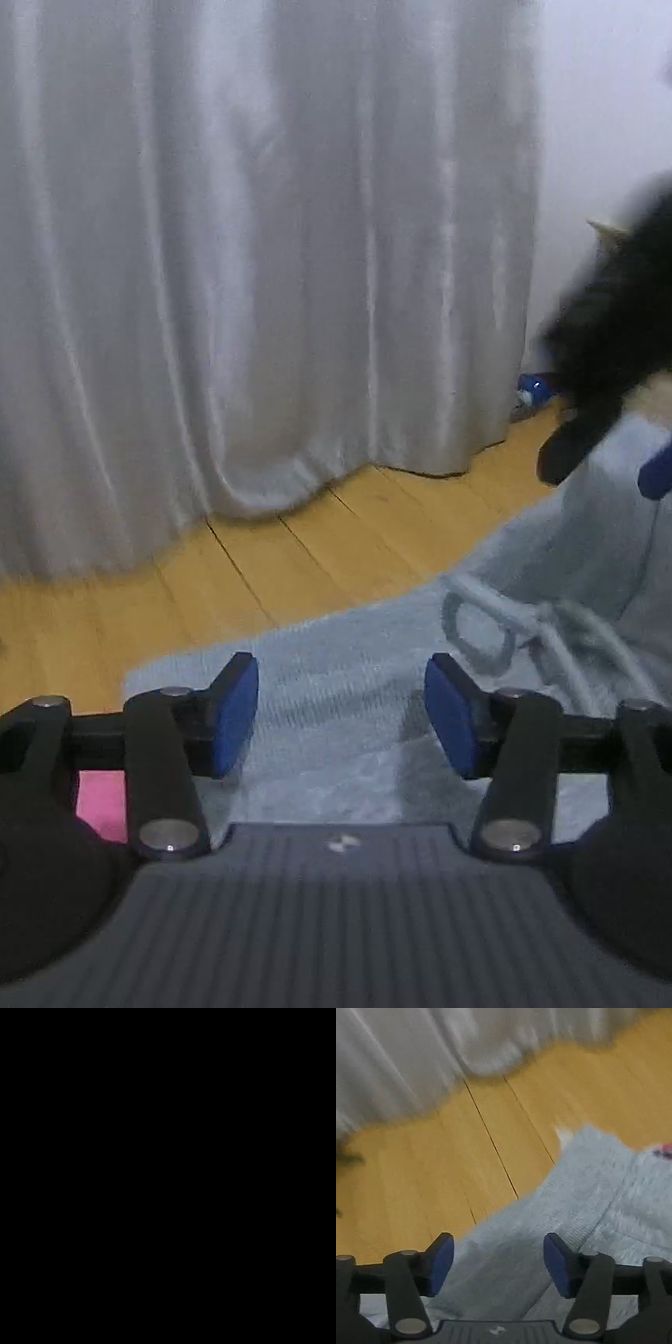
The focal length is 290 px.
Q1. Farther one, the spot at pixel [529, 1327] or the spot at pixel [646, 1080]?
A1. the spot at pixel [646, 1080]

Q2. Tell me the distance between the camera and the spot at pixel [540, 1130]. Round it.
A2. 0.88 m

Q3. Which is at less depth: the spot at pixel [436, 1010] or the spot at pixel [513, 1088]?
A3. the spot at pixel [436, 1010]

